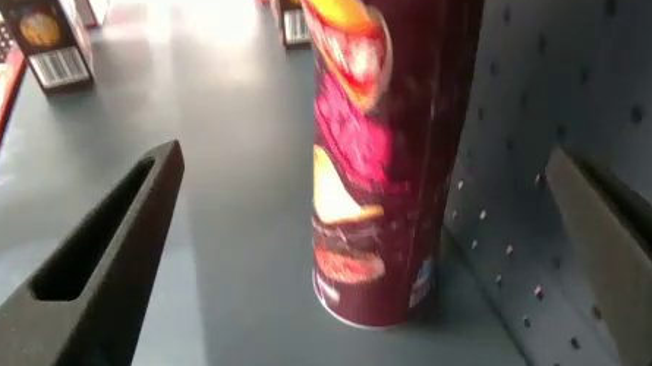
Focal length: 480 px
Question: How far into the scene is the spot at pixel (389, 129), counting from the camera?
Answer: Approximately 16.5cm.

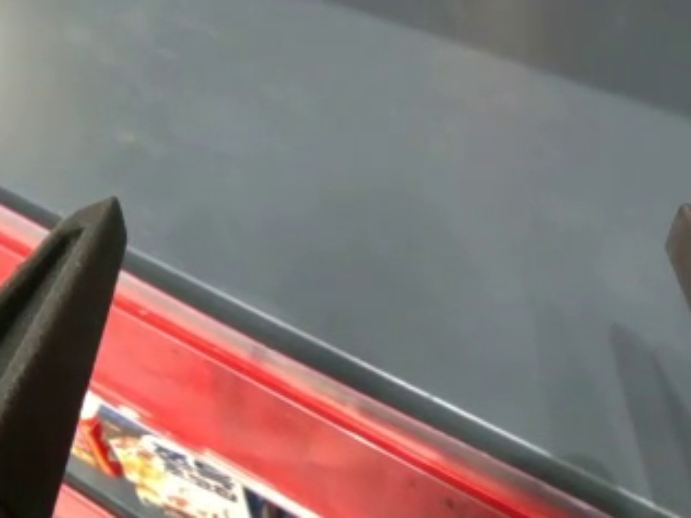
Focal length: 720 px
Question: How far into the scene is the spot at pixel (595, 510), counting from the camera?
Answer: Approximately 15.3cm.

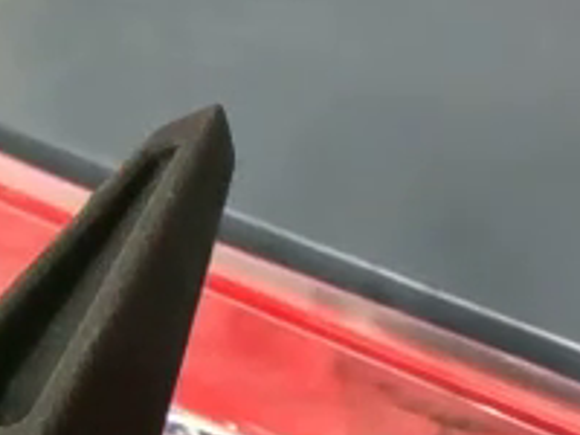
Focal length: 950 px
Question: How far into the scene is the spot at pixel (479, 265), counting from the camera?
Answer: Approximately 18.0cm.

